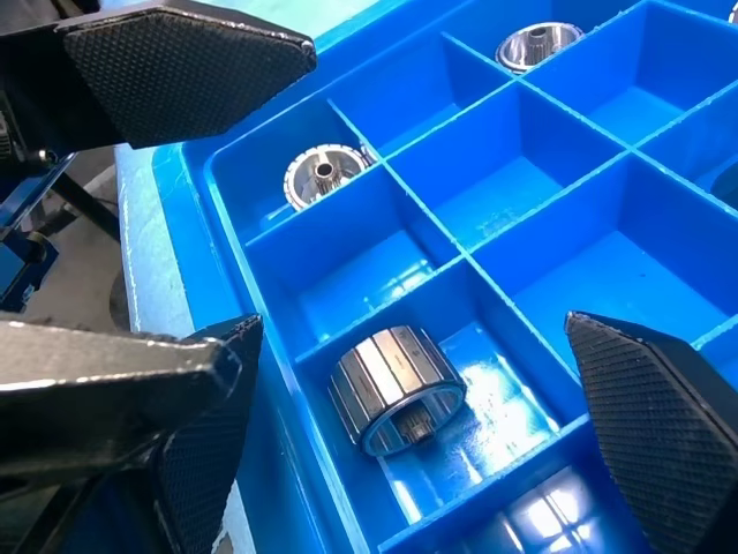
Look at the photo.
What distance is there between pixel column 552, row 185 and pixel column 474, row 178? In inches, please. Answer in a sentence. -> The Euclidean distance from pixel column 552, row 185 to pixel column 474, row 178 measures 1.1 inches.
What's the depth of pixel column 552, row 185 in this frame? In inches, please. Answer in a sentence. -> The distance from the camera to pixel column 552, row 185 comes out to 6.6 inches.
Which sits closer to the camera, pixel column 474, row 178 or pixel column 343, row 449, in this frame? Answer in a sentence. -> Of pixel column 474, row 178 and pixel column 343, row 449, nearest the camera position is pixel column 343, row 449.
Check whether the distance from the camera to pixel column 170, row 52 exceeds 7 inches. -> no
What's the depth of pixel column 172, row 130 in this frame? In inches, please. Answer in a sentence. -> Seen from the camera, pixel column 172, row 130 lies at a depth of 3.9 inches.
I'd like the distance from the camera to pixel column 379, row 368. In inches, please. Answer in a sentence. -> Pixel column 379, row 368 lies at roughly 4.7 inches from the camera.
